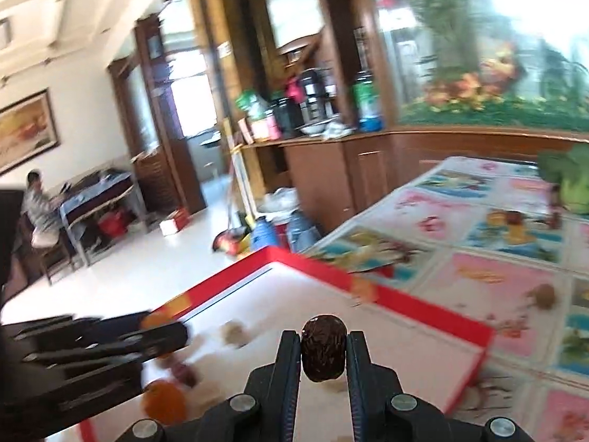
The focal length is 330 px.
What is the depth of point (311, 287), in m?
0.321
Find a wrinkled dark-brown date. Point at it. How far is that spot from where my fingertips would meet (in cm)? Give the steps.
Where the fingertips would meet: pixel (325, 345), depth ≈ 12.9 cm
Wrinkled dark-brown date: pixel (323, 354), depth ≈ 11.7 cm
Forward = object depth - fingertip depth = 11.7 - 12.9 = -1.2 cm
Right of the fingertips ≈ -0.1 cm
Down from the fingertips ≈ 0.0 cm
Straight-line distance = √(forward² + right² + down²) = √((-1.2)² + (-0.1)² + 0.0²) = 1.2 cm
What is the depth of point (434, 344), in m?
0.227
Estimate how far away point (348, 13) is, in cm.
133.9
